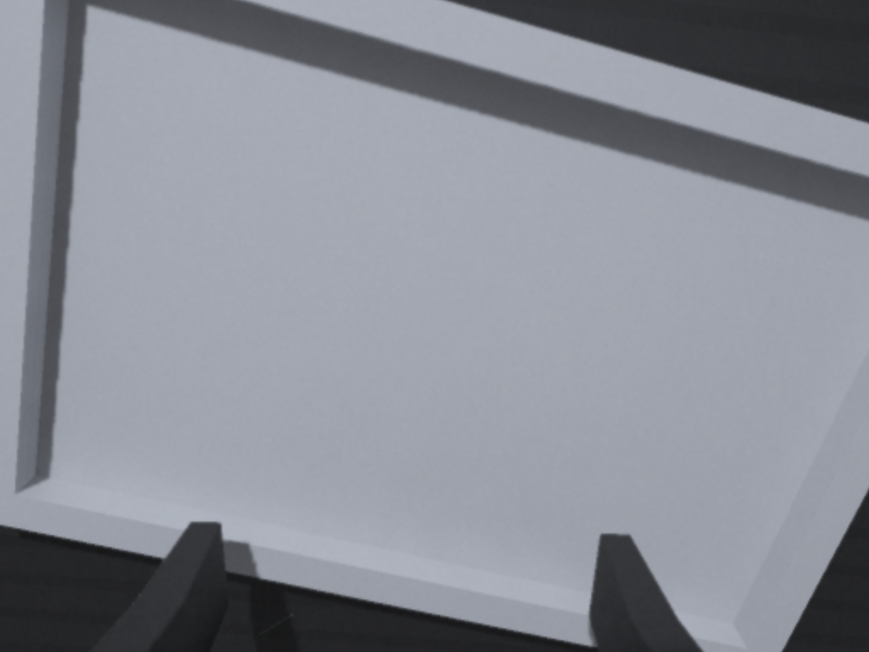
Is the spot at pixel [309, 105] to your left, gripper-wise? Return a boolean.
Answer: True
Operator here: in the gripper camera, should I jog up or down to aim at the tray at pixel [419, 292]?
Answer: Up
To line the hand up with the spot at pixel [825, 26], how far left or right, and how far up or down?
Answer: Right by 2.9 inches, up by 3.9 inches
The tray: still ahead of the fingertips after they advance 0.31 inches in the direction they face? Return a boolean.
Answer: True
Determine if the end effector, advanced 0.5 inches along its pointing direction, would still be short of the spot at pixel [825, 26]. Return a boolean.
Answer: True
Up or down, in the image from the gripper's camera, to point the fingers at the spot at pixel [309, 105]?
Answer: Up
